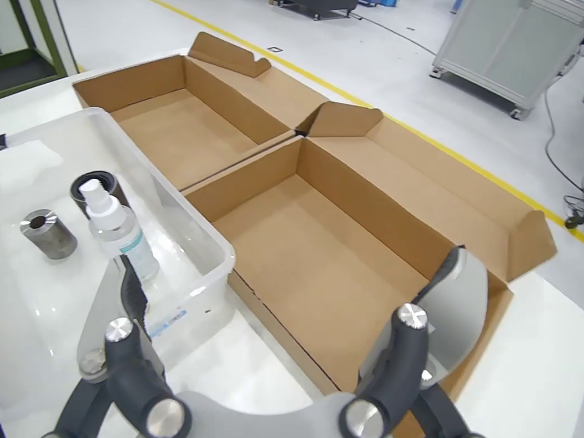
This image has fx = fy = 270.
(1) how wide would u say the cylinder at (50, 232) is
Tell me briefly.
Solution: 3.7 centimeters or so.
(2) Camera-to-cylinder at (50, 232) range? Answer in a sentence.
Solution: The cylinder at (50, 232) sits about 28.9 centimeters away.
